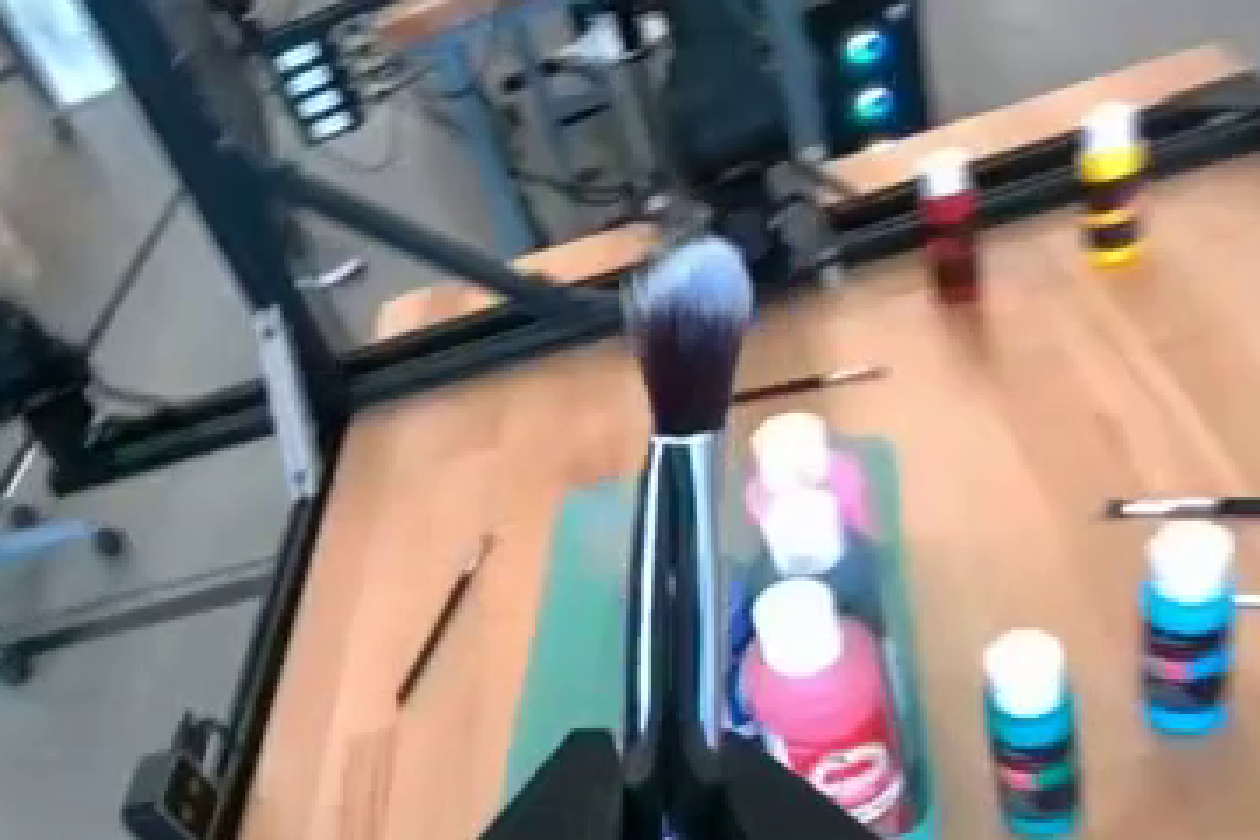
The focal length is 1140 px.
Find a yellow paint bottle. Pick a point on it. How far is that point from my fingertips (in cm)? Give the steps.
Where the fingertips would meet: pixel (667, 780), depth ≈ 10.9 cm
Yellow paint bottle: pixel (1111, 152), depth ≈ 70.3 cm
Forward = object depth − fingertip depth = 70.3 − 10.9 = 59.4 cm
Right of the fingertips ≈ 33.5 cm
Down from the fingertips ≈ -28.8 cm
Distance = √(forward² + right² + down²) = √(59.4² + 33.5² + (-28.8)²) = 74.0 cm
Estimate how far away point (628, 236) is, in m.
1.00
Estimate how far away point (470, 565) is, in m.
0.75
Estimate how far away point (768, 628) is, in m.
0.40
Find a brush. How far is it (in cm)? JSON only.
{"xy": [691, 295], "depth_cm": 9.2}
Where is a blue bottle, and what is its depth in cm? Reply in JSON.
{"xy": [1188, 554], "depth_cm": 43.6}
